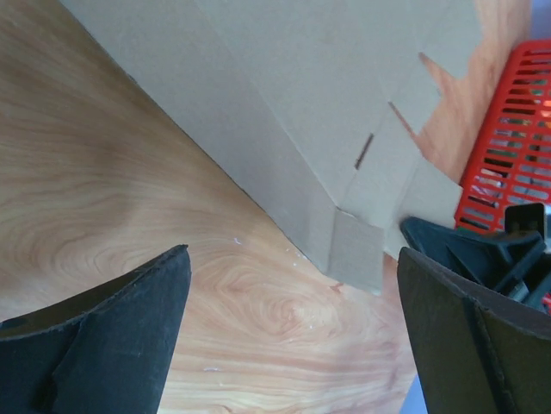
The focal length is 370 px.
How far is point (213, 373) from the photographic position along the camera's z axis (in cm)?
24.1

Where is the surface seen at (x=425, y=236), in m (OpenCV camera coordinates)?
(0.110, 0.022, 0.266)

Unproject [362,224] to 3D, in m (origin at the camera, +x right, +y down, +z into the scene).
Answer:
(0.058, 0.012, 0.242)

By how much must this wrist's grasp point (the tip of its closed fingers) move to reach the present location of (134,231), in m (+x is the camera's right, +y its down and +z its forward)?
(-0.070, -0.008, 0.020)

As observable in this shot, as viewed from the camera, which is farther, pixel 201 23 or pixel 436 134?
pixel 436 134

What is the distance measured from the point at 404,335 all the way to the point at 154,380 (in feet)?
1.728

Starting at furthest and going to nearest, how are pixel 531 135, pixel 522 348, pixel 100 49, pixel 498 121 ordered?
pixel 498 121
pixel 531 135
pixel 100 49
pixel 522 348

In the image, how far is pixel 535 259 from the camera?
0.276 meters

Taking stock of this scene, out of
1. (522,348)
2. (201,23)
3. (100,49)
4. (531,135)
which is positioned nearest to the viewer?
(522,348)

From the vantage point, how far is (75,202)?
0.482 ft

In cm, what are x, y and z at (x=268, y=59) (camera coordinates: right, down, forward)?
(-0.4, -7.5, 19.1)

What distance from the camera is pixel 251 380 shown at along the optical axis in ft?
0.914

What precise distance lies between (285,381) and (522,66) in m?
0.521

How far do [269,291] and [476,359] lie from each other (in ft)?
0.616

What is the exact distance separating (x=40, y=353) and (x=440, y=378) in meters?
0.096

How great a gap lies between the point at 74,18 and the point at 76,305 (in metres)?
0.098

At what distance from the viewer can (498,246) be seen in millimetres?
273

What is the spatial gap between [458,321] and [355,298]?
0.974 feet

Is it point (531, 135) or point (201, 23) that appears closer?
point (201, 23)

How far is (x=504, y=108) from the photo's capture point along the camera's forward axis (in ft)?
1.666

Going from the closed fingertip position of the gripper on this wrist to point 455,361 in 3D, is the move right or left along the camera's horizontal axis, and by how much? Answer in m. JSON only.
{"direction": "right", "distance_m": 0.039}

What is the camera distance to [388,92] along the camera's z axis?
0.271 meters

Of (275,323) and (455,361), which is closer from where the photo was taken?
(455,361)

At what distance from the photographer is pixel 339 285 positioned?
1.120 ft

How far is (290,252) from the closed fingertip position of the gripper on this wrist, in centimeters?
11.7

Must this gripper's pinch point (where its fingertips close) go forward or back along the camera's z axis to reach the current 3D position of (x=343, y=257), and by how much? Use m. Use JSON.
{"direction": "forward", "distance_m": 0.080}

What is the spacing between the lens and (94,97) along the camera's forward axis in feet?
0.460
